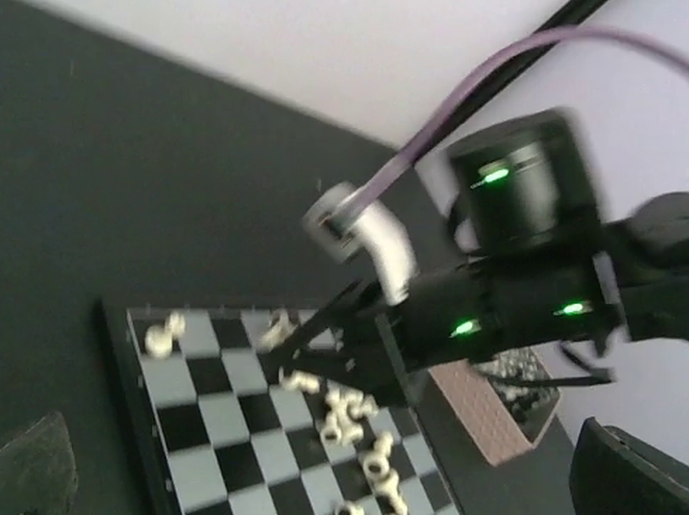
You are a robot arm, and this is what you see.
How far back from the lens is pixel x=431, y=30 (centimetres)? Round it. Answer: That's 79 centimetres.
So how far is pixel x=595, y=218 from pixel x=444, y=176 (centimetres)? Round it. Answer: Estimated: 71 centimetres.
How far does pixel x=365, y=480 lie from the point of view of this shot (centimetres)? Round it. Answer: Close to 42 centimetres.
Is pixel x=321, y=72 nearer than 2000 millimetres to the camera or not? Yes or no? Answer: Yes.
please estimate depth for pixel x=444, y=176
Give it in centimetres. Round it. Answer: 97 centimetres from the camera.
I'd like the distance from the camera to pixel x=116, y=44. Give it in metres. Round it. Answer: Looks like 0.54 metres.
